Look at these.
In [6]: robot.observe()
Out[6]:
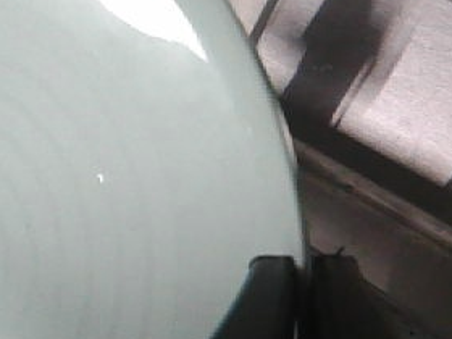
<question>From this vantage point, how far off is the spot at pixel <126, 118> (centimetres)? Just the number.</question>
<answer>15.2</answer>
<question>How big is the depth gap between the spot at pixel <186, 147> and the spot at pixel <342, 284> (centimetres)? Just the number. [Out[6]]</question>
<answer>4.1</answer>
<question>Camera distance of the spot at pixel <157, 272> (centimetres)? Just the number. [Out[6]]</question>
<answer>15.2</answer>
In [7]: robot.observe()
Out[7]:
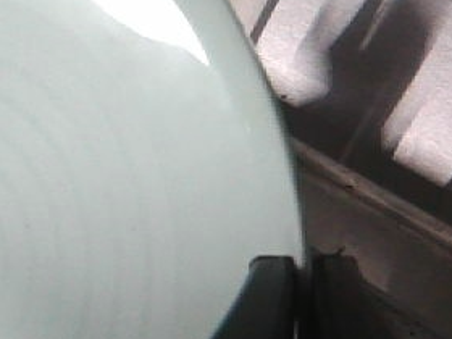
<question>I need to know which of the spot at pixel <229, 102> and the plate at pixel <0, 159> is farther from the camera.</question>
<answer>plate at pixel <0, 159></answer>
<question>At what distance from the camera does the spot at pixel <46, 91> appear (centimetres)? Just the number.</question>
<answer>17.6</answer>
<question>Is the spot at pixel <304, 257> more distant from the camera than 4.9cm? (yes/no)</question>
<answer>Yes</answer>
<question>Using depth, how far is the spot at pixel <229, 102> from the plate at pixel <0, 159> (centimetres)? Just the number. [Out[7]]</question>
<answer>5.7</answer>
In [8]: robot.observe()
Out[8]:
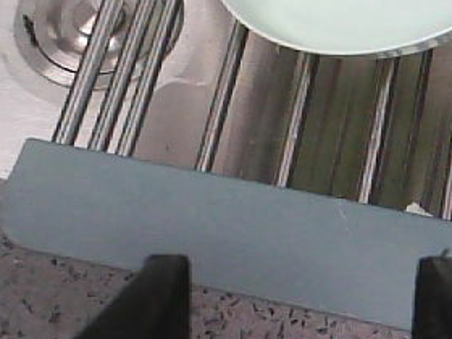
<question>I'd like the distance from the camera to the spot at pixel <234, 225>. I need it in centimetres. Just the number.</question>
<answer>24.7</answer>
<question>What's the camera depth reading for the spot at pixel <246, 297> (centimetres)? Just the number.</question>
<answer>26.8</answer>
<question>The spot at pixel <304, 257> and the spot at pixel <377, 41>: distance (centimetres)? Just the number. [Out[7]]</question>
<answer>39.2</answer>
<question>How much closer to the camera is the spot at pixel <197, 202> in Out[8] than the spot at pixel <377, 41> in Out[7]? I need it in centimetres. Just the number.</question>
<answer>24.1</answer>
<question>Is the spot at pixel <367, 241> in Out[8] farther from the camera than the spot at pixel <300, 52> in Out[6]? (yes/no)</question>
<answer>No</answer>
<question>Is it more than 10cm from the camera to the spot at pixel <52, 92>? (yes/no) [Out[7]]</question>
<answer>Yes</answer>
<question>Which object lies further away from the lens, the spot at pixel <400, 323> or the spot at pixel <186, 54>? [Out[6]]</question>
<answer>spot at pixel <400, 323></answer>
